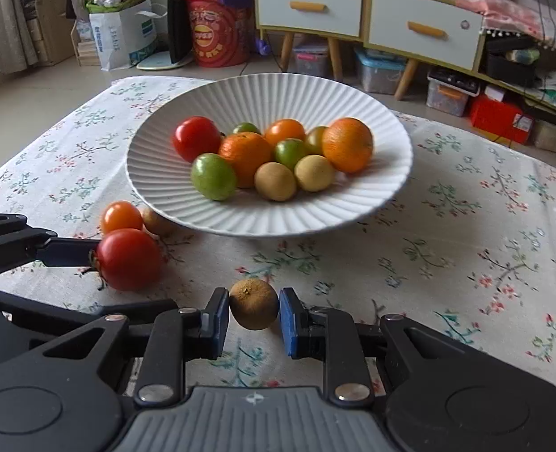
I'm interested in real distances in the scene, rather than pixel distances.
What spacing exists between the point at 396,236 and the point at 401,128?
0.268 feet

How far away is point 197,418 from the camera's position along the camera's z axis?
0.162 feet

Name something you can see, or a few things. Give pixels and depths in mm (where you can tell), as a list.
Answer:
- white ribbed plate (368,201): 184 mm
- brown longan (157,222)
- orange tomato (121,217): 201 mm
- red tomato (129,259): 174 mm

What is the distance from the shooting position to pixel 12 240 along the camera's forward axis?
0.133 m

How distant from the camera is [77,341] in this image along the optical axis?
0.234 feet

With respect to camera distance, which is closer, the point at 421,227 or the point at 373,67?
the point at 421,227

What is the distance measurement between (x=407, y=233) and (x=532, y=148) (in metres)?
1.090

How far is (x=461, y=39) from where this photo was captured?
0.786 meters

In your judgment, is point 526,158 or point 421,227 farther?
point 526,158

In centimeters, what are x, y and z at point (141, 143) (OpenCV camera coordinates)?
(-10.3, -6.3, 23.3)

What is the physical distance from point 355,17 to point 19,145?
1.258m

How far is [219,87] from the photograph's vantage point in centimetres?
29.2

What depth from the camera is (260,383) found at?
0.152 metres

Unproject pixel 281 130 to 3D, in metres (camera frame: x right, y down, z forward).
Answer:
(0.003, -0.072, 0.245)

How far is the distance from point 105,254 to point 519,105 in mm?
1200

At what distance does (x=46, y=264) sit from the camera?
0.515 feet

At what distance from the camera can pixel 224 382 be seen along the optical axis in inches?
6.00

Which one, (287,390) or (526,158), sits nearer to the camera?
(287,390)
